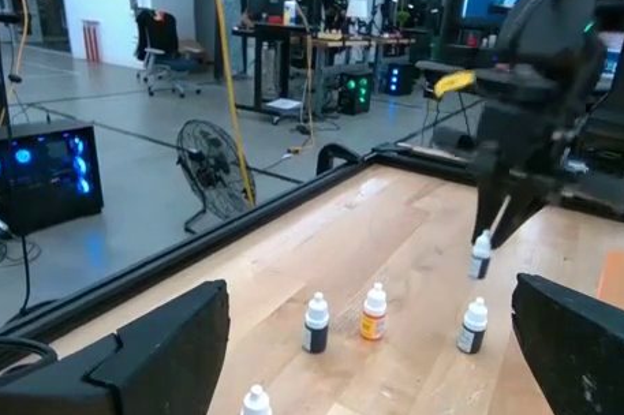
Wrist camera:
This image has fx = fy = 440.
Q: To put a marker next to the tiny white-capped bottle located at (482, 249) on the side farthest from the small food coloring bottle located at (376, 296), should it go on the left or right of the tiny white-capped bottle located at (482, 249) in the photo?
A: right
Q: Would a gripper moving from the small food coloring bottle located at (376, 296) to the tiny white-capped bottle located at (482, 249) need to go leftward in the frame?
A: no
